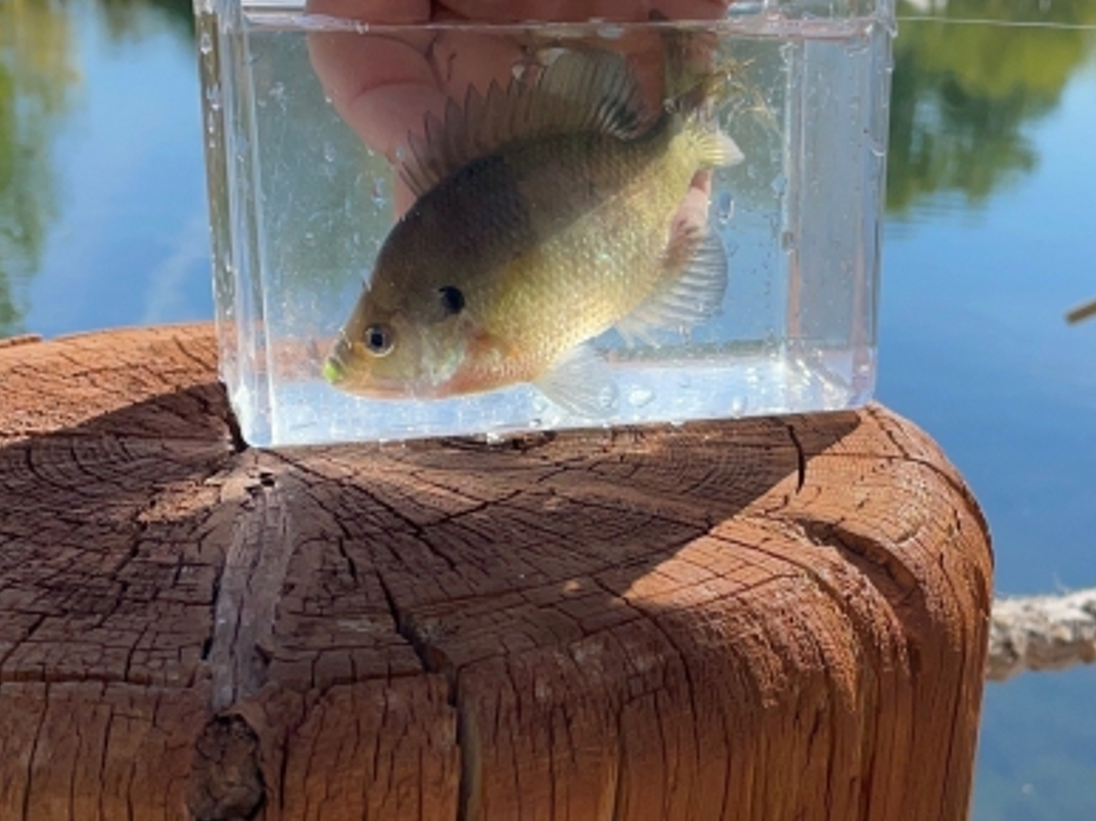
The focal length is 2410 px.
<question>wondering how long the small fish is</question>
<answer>9.0 centimeters</answer>
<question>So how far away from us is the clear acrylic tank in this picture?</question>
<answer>45.8 centimeters</answer>
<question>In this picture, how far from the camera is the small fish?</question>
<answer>45.6 centimeters</answer>
